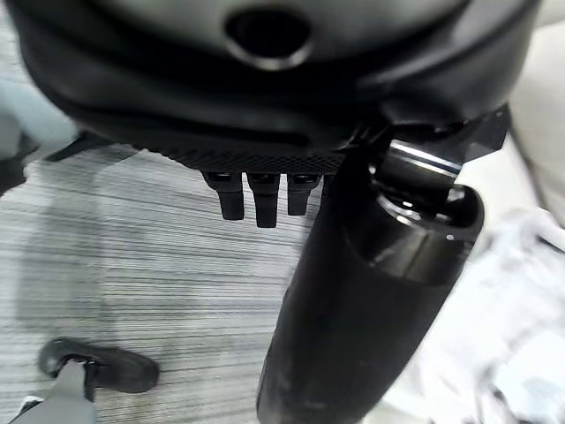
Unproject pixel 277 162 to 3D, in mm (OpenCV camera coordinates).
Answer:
(-5, -17, 77)

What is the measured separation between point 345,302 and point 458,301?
1.034 feet

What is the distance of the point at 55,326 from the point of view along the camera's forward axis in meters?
0.460

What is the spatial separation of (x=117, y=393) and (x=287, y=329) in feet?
1.957

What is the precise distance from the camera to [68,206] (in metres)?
0.480

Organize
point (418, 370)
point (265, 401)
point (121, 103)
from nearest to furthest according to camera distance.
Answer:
point (121, 103) < point (265, 401) < point (418, 370)

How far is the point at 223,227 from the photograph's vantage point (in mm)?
602

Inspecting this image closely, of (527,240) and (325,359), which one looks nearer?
(325,359)

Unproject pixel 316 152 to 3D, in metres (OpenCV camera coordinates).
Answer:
(0.005, -0.017, 0.066)

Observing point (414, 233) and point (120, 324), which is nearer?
point (414, 233)

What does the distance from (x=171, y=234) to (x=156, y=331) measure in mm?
193

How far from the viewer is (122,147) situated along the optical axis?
1.728ft

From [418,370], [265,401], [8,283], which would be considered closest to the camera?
[265,401]

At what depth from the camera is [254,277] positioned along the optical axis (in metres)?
0.628

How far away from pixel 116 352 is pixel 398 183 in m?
0.614

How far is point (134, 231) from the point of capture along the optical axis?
1.719ft

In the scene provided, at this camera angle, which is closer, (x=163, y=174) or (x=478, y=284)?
(x=478, y=284)

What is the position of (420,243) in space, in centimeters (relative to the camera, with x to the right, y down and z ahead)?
(2.4, 0.4, 5.2)

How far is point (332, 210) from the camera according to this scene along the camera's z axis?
0.065 meters

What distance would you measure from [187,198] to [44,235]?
24.3 centimetres

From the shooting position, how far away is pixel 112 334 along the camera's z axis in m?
0.497

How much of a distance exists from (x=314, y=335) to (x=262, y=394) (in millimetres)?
37

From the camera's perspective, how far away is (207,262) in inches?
22.88
